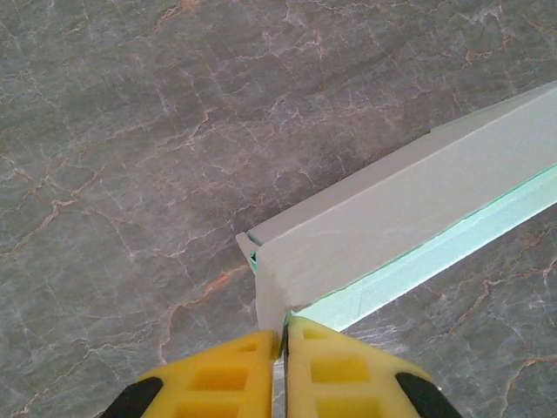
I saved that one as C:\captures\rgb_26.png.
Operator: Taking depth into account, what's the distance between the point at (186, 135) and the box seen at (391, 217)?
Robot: approximately 151 millimeters
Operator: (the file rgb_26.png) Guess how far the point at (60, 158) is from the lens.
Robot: approximately 204 millimeters
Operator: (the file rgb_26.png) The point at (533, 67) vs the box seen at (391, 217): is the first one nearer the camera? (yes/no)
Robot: no
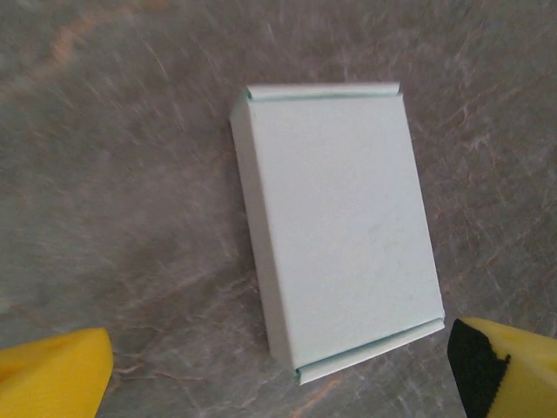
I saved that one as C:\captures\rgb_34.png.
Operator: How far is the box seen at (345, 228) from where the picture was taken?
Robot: approximately 189 millimeters
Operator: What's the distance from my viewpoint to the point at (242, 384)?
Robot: approximately 205 millimeters
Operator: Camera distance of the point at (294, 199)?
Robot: approximately 181 millimeters
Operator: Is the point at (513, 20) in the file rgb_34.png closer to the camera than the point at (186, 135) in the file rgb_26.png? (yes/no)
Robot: no
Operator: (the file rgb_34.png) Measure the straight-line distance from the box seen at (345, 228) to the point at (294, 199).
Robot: approximately 34 millimeters
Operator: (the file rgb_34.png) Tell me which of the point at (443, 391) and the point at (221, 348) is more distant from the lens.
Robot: the point at (443, 391)
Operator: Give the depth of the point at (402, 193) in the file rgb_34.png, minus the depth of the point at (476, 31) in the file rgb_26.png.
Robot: -36 millimeters
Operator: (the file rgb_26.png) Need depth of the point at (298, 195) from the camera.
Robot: approximately 224 millimeters
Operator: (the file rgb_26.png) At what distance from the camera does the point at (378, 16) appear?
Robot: approximately 231 millimeters
